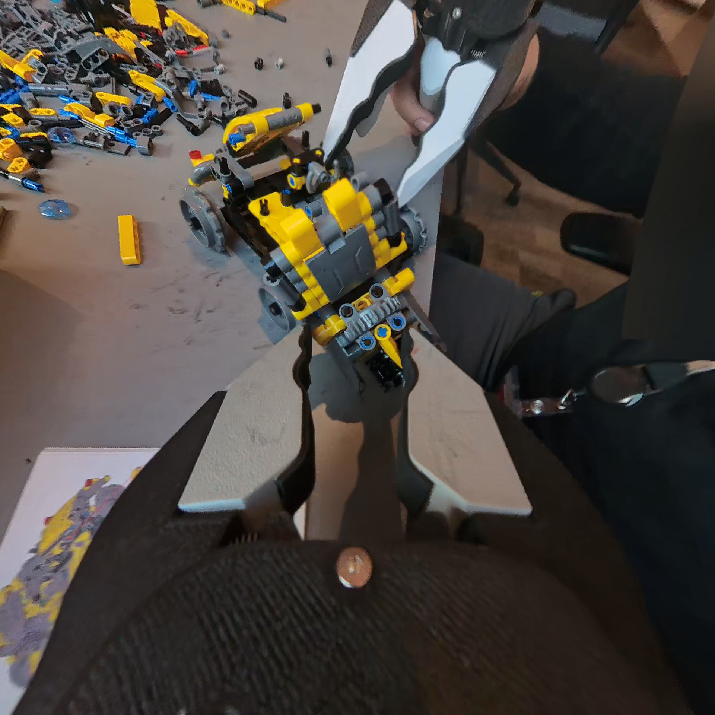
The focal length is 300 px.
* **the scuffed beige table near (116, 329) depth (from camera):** 175 millimetres
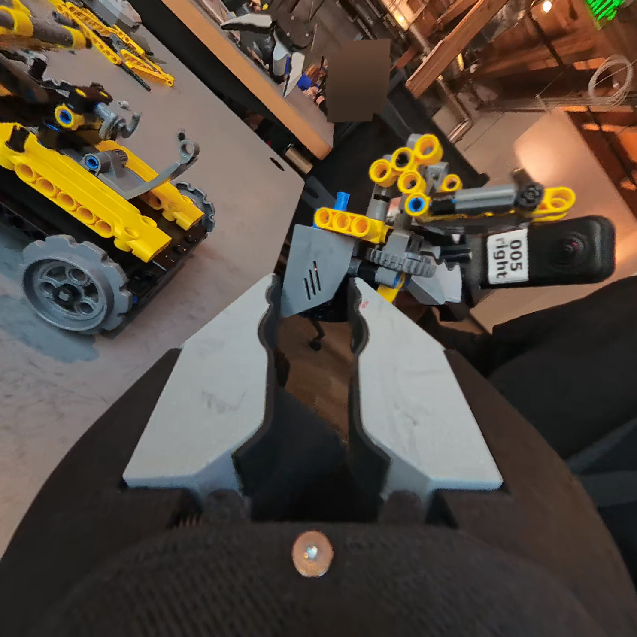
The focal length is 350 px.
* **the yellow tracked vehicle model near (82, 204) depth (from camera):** 135 millimetres
